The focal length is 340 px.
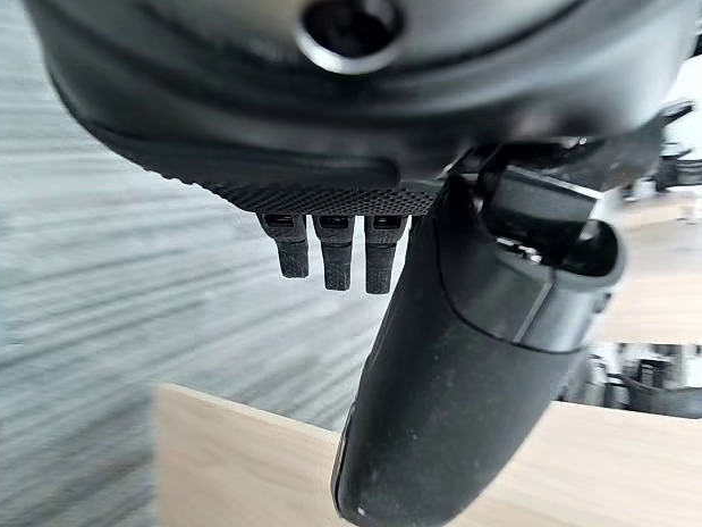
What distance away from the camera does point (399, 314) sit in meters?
0.059

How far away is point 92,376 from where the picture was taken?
22.07 inches

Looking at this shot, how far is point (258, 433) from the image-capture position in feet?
1.234

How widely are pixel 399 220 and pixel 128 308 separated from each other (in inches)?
25.04

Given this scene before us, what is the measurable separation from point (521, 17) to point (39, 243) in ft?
2.287

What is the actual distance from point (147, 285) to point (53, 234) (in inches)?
5.91

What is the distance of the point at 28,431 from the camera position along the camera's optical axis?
500mm

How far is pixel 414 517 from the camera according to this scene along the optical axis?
0.069 metres

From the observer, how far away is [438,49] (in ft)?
0.137

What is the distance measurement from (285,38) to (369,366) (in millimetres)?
56

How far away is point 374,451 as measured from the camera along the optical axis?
6.5 centimetres

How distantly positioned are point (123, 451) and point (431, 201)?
0.710 meters

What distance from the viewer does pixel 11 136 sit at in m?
0.534

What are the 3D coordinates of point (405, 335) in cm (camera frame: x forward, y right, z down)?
(5.8, 0.9, 1.2)

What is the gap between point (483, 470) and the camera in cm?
6.1

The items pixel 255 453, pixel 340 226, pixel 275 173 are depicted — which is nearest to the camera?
pixel 275 173

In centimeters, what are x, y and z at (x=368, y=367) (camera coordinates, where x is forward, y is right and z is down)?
(7.0, 0.4, 2.1)

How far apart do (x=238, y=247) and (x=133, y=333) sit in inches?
10.11

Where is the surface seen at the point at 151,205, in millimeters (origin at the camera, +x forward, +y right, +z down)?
(653, -363, -106)

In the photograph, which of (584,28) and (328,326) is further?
(328,326)

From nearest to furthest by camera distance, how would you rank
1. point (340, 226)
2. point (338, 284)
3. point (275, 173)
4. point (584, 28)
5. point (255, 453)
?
point (584, 28), point (275, 173), point (340, 226), point (338, 284), point (255, 453)

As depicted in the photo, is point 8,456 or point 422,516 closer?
point 422,516

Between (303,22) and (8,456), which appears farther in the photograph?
(8,456)
